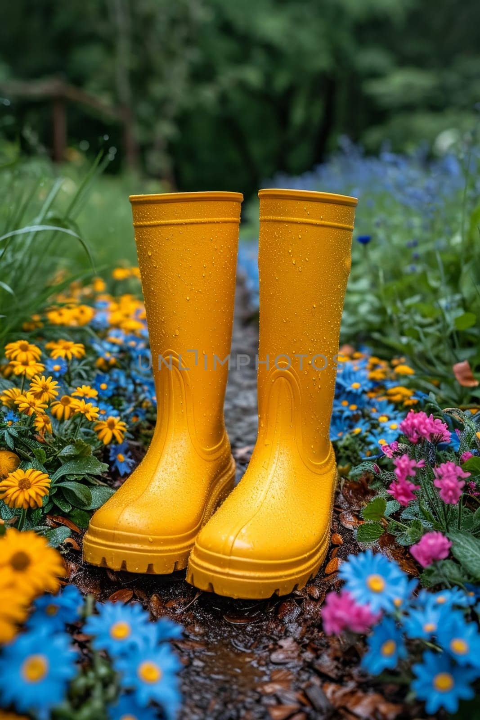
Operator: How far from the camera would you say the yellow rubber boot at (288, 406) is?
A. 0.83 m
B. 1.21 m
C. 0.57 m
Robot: A.
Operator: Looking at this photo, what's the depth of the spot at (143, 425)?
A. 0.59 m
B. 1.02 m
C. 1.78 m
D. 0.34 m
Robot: B.
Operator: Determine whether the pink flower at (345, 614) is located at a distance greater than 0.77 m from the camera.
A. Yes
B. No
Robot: B.
